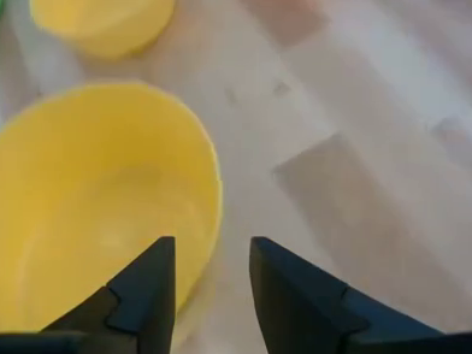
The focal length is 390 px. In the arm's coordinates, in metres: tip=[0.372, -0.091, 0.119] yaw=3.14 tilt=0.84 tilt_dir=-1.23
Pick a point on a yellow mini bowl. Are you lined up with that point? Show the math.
Yellow mini bowl: at (102, 6)
Where the gripper would land if lowered straight down: (279, 311)
Offset right in the image ≈ -0.120 m
Offset up in the image ≈ 0.263 m
Image right, in the arm's axes = (cos(yaw), sin(yaw)) = (cos(3.14), sin(3.14)) = (-1.000, 0.002)
Image up, in the arm's axes = (-sin(yaw), cos(yaw)) = (-0.002, -1.000)
Move = offset right * image right + offset up * image up = -0.120 * (-1.000, 0.002) + 0.263 * (-0.002, -1.000) = (0.119, -0.263) m
New position = tip + move = (0.372, -0.091) + (0.119, -0.263) = (0.491, -0.354) m
Distance to move = sqrt(0.119^2 + (-0.263)^2) = 0.289 m
Lined up (within 0.02 m)? 0.289 >= 0.02, so no
